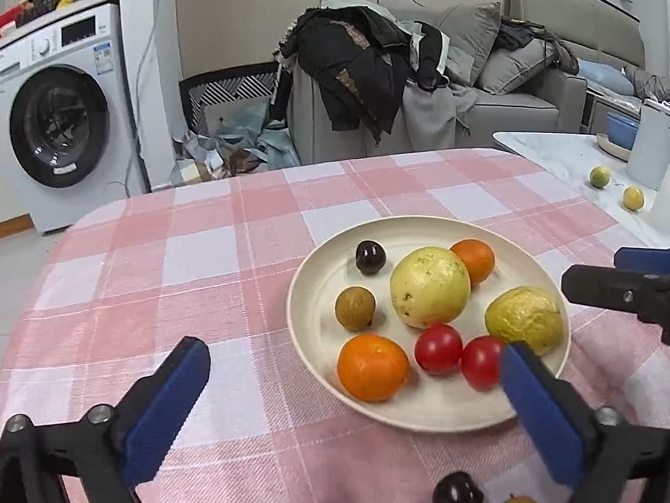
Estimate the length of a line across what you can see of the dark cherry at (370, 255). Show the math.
True size ≈ 2.7 cm
Edge pixels: (370, 240), (370, 275)
Size in pixels = 275 − 240 = 35 px
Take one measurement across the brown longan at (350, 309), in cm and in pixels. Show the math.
True size ≈ 2.7 cm
Edge pixels: (334, 309), (375, 309)
Size in pixels = 375 − 334 = 41 px
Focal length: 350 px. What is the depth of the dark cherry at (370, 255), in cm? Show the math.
Depth = focal length × true size / size in pixels = 350 × 2.7 / 35 = 27.0 cm
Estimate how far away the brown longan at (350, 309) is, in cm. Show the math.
Depth = focal length × true size / size in pixels = 350 × 2.7 / 41 = 23.0 cm
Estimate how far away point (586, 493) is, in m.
0.041
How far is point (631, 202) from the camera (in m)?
0.546
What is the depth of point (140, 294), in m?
0.254
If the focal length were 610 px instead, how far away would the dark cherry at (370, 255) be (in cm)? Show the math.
Depth = focal length × true size / size in pixels = 610 × 2.7 / 35 = 47.1 cm
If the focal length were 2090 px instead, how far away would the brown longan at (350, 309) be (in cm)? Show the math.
Depth = focal length × true size / size in pixels = 2090 × 2.7 / 41 = 137.6 cm
